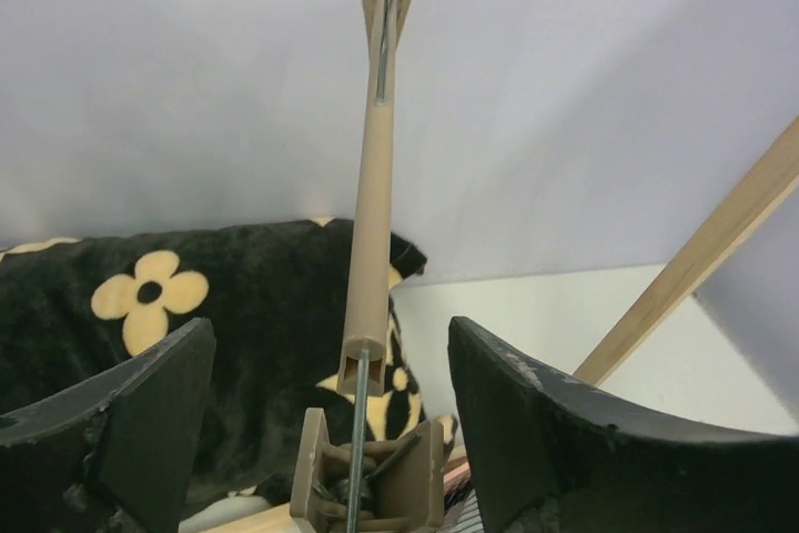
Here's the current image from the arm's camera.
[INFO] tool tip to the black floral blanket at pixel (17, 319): 0.384 m
